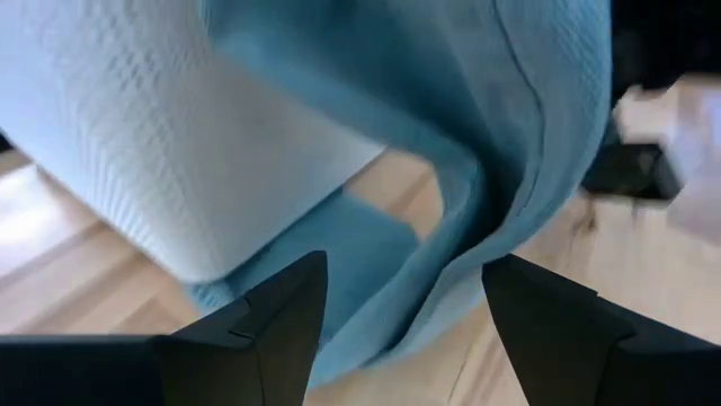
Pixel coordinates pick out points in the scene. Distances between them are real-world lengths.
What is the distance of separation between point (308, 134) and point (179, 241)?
9.2 centimetres

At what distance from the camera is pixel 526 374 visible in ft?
0.267

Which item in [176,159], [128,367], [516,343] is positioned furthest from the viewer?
[176,159]

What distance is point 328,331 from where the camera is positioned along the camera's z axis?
0.718 feet

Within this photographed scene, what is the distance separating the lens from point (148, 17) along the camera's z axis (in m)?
0.117

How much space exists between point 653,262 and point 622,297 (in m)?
0.049

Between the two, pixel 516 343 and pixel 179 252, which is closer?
pixel 516 343

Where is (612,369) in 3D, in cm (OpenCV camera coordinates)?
(3.8, 2.5, 5.6)

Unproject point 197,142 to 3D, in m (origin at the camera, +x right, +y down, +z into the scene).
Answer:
(-0.073, -0.028, 0.159)

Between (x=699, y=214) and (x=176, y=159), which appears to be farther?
(x=699, y=214)

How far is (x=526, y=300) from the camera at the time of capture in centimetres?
8.0

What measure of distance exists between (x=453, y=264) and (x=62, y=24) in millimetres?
142

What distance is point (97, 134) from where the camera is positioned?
0.477 ft

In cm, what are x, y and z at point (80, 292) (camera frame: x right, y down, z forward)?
(-18.1, 5.4, 23.0)

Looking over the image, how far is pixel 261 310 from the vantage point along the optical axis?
0.223ft

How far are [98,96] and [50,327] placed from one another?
163 mm

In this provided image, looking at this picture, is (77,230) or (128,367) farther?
(77,230)

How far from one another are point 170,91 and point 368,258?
0.162 meters

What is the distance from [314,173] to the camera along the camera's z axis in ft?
0.808

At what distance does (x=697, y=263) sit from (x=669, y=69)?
181 mm

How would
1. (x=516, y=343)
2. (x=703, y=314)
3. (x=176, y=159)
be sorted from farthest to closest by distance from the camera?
(x=703, y=314) > (x=176, y=159) > (x=516, y=343)

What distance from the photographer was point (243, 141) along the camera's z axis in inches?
6.90

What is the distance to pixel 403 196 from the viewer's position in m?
0.315
